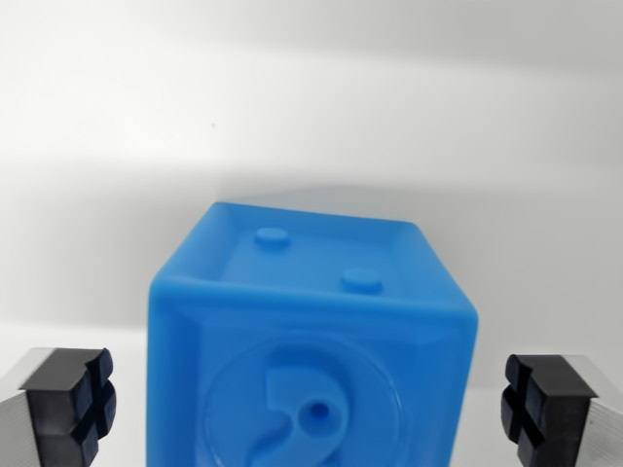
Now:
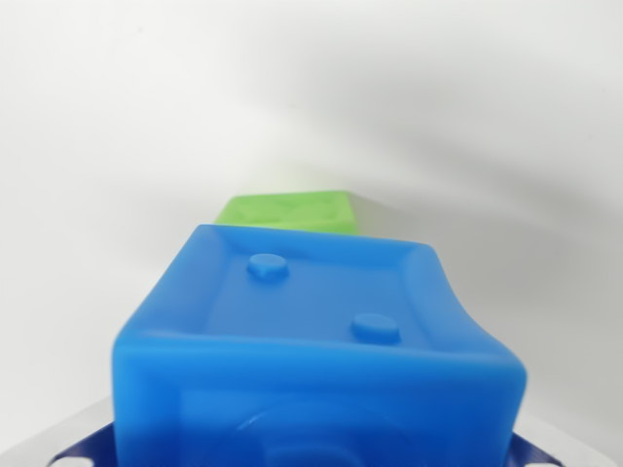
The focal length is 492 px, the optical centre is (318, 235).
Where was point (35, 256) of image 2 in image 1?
out of view
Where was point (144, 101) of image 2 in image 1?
out of view
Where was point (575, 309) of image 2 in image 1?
out of view
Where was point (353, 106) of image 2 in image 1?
out of view
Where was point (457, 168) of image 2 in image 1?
out of view
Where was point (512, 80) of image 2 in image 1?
out of view
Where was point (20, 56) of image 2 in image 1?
out of view
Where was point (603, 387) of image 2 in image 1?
out of view
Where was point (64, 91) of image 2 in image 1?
out of view
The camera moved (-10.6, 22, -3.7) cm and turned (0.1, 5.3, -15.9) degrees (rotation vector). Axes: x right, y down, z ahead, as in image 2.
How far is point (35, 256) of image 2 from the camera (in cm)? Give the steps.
Same point in image 1: out of view, so can't triangulate
Depth by eye ≈ 23.6 cm
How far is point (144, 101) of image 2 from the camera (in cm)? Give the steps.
Same point in image 1: out of view, so can't triangulate
Depth by eye ≈ 21.5 cm
